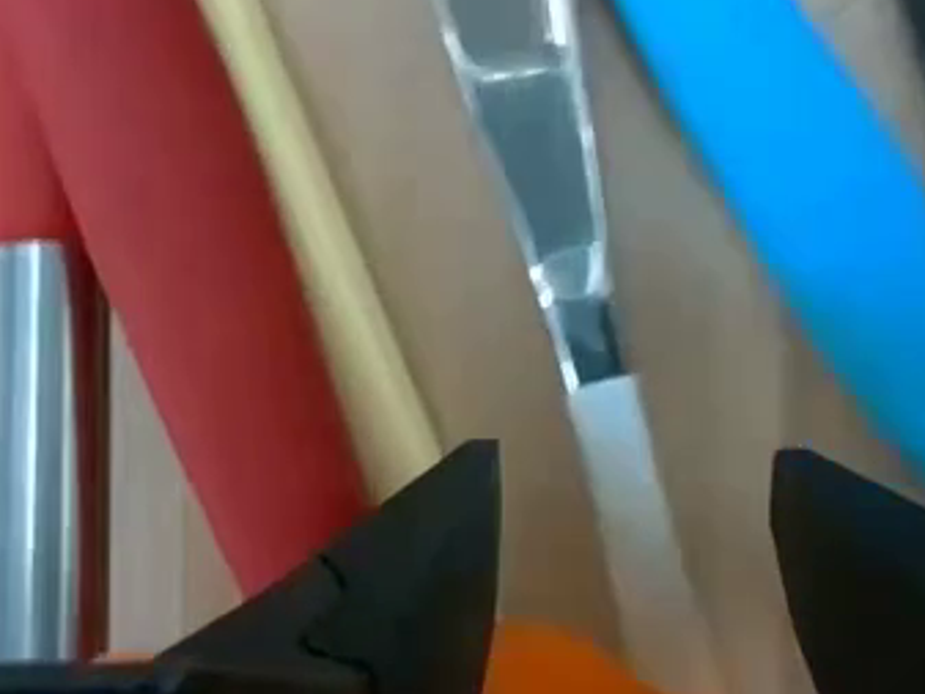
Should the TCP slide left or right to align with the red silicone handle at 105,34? left
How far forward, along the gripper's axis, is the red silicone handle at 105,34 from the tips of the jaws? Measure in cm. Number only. 1.5
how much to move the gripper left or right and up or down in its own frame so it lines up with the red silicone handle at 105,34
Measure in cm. 6.5 left, 5.2 up
